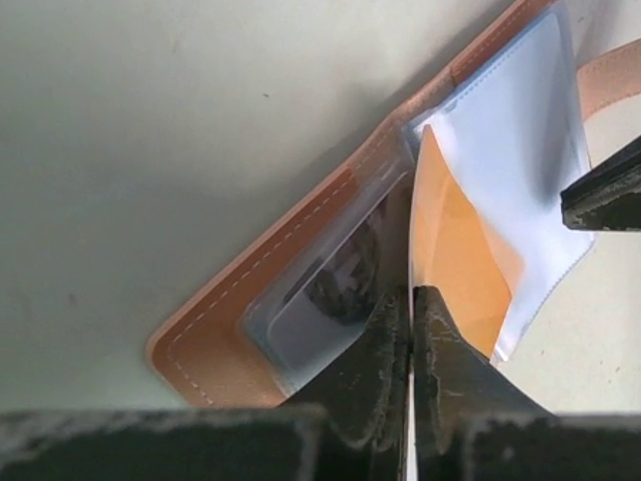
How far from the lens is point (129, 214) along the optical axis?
11.7cm

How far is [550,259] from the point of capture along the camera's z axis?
211 mm

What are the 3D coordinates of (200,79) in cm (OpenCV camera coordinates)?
(-2.2, -3.1, 12.0)

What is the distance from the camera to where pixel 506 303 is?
0.639ft

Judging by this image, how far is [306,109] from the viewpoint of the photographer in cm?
13.7

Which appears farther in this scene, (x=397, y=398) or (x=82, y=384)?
(x=82, y=384)

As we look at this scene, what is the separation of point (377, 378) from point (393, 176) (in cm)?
7.2

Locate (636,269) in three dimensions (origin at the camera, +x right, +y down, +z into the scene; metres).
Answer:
(0.160, 0.015, 0.291)

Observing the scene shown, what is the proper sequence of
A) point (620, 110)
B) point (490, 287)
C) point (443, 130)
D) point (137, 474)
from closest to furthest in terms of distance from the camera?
point (137, 474)
point (443, 130)
point (490, 287)
point (620, 110)

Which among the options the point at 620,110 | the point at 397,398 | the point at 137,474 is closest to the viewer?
the point at 137,474

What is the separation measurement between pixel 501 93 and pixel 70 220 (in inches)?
4.68

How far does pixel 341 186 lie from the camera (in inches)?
5.68

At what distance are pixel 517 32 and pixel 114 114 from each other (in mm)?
123

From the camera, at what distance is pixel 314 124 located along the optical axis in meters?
0.140

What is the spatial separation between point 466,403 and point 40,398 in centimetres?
7.6

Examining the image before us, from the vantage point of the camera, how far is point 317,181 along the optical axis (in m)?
0.144

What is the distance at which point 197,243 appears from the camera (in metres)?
0.127

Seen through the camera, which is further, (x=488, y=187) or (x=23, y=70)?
(x=488, y=187)

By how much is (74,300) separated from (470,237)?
104 mm

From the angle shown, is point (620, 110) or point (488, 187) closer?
point (488, 187)

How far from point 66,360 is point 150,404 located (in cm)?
2.0

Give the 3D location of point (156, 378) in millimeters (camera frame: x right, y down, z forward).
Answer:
(-32, 27, 128)

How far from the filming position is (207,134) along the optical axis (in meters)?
0.124
